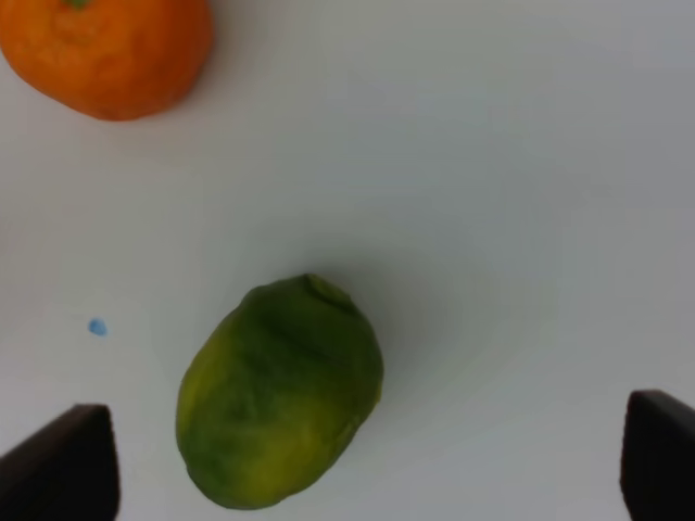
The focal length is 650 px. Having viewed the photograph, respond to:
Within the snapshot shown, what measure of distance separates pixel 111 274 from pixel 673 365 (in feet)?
0.772

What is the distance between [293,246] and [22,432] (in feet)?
0.456

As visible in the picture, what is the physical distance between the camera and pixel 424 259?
0.273 metres

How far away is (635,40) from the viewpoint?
27.2 cm

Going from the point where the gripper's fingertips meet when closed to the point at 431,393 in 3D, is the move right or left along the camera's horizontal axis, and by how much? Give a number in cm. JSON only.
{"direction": "right", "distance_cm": 3.1}

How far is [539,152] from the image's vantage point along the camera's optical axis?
27.2cm

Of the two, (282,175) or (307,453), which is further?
(282,175)

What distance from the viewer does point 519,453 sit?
27.2 centimetres

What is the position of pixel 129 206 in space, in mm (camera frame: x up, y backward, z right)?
(25, -276, -91)

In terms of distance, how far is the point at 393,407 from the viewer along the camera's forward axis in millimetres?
274

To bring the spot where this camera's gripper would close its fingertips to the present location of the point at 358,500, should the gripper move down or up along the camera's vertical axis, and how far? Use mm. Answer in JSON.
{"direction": "down", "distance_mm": 67}

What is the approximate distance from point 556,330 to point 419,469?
0.081 meters

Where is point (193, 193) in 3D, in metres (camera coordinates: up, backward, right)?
(0.031, -0.276, -0.064)

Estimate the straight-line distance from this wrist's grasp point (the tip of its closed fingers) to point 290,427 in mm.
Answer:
95

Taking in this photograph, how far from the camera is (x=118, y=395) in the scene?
277 mm

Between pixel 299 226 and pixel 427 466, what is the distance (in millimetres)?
113

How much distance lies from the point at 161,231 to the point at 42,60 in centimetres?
8.2

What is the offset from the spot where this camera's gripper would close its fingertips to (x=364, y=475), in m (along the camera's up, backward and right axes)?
(-0.057, -0.154, 0.003)

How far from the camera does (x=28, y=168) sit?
0.278 m

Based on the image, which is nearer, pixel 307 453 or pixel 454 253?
pixel 307 453

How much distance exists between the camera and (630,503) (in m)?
0.117

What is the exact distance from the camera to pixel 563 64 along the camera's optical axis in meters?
0.272

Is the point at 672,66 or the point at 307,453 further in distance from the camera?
the point at 672,66

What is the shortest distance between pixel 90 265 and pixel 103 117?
68 millimetres

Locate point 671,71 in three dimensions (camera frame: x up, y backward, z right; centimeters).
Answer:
(8.0, -27.1, 13.4)
